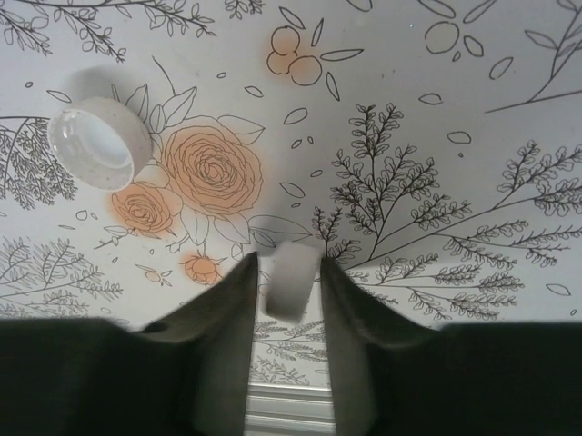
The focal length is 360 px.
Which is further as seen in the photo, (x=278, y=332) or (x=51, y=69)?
(x=278, y=332)

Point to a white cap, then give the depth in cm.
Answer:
[289,282], 13.2 cm

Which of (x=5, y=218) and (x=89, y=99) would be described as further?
(x=5, y=218)

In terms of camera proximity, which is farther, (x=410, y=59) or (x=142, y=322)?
(x=142, y=322)

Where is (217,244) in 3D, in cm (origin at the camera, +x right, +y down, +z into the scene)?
(-3.3, 1.2, 15.6)

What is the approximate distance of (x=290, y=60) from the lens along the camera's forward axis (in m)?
0.103

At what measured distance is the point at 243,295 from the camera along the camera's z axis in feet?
0.329

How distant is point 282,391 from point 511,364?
0.722 ft

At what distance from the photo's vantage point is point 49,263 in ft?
0.630

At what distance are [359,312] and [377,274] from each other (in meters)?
0.064

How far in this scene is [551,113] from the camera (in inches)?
3.82

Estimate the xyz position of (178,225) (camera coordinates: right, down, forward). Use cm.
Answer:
(-4.9, 0.4, 15.4)

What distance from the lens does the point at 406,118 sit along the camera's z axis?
0.106 metres

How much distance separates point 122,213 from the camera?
0.156 m

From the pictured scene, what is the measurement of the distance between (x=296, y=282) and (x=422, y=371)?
9.4 cm

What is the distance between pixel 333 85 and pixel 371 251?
0.066 meters

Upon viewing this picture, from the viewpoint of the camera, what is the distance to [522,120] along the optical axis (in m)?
0.100

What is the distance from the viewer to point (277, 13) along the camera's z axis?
0.096 meters
